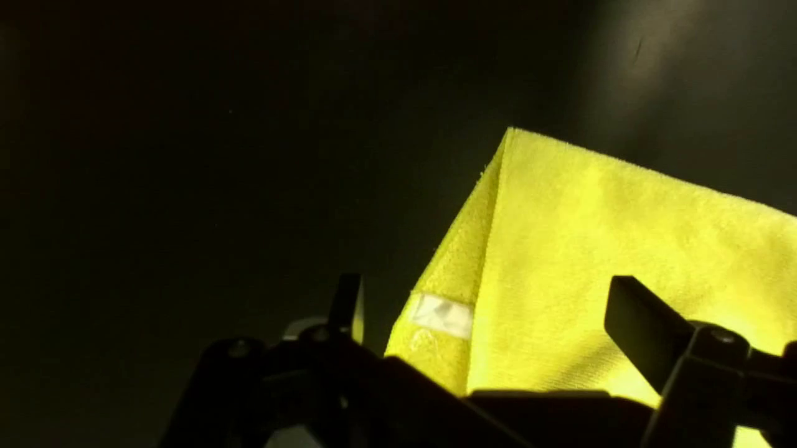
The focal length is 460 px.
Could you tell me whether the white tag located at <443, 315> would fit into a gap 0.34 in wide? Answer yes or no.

No

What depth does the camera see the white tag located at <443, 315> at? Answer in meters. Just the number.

0.269

